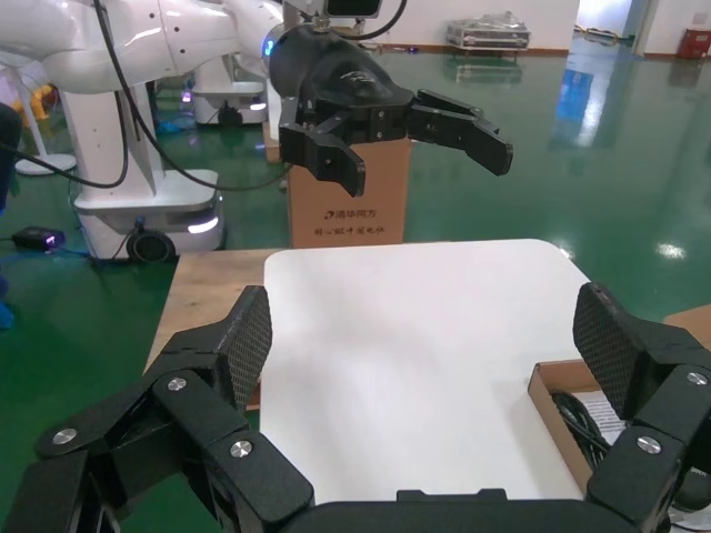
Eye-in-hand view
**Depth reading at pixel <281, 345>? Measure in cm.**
73.8 cm

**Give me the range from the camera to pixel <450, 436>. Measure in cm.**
58.1 cm

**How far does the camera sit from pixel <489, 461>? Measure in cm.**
54.9 cm

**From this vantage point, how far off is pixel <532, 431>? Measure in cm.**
57.9 cm

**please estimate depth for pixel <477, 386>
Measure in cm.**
64.2 cm

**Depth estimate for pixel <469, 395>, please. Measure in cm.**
63.1 cm

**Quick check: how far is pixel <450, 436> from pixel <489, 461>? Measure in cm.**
5.4 cm

